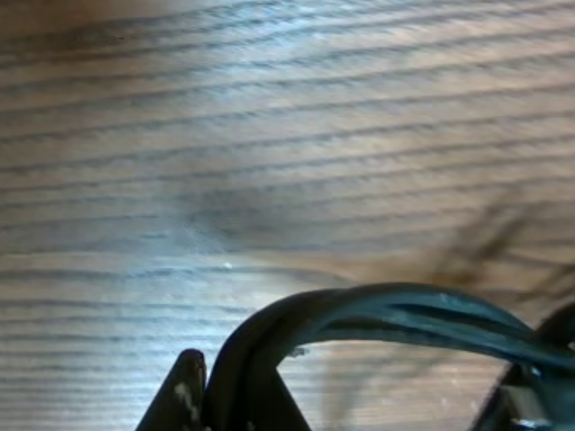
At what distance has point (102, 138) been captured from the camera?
0.405 ft

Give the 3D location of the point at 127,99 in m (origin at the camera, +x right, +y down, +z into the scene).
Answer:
(-0.039, -0.028, 0.121)

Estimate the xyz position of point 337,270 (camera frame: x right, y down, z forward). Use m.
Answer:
(0.015, 0.017, 0.158)

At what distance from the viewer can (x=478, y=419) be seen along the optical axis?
202 millimetres

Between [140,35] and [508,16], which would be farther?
[508,16]

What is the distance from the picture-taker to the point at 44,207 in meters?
0.127

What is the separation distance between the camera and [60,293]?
0.455 feet

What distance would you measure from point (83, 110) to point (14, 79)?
0.017 metres

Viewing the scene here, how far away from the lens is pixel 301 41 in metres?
0.126

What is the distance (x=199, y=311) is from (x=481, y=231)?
0.091 metres

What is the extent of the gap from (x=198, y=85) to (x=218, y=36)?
0.041 feet

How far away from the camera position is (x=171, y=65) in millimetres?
120

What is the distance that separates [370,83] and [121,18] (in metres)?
0.065

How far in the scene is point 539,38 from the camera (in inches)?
5.59

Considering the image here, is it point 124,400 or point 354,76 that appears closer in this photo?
point 354,76

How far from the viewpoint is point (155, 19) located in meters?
0.115

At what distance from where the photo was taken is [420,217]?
0.157 metres

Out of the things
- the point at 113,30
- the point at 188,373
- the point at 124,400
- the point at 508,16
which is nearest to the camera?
the point at 188,373

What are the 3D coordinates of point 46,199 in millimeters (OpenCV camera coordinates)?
(-63, -4, 126)

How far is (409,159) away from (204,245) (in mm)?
63

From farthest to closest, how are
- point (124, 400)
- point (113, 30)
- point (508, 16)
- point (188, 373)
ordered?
1. point (124, 400)
2. point (508, 16)
3. point (113, 30)
4. point (188, 373)

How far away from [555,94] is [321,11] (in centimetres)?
7.4

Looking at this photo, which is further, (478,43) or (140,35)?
(478,43)
